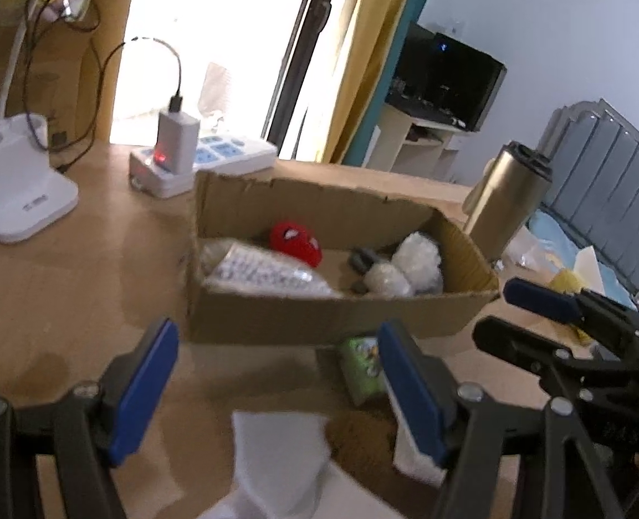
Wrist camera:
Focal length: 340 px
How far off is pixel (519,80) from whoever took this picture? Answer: Around 63.6 inches.
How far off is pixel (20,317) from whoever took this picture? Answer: Around 6.3 inches.
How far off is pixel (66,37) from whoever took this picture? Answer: Around 8.3 inches.
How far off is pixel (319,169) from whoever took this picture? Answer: Around 19.6 inches.
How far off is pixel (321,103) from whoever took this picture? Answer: Around 38.0 inches.
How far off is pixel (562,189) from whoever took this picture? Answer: Around 68.1 inches.
